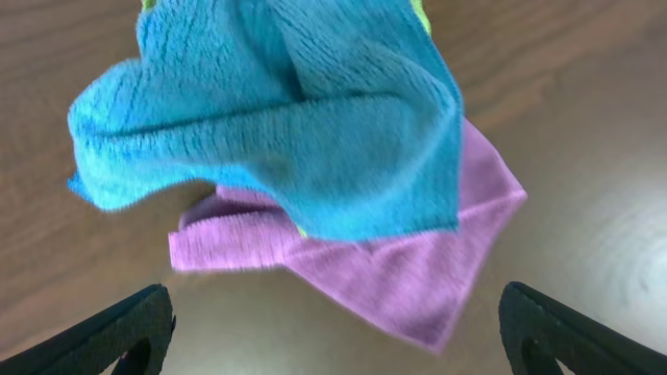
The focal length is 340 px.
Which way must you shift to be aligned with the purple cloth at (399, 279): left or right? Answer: right
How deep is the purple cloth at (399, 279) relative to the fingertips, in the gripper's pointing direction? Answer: approx. 12.7 cm
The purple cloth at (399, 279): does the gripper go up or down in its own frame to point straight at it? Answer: down
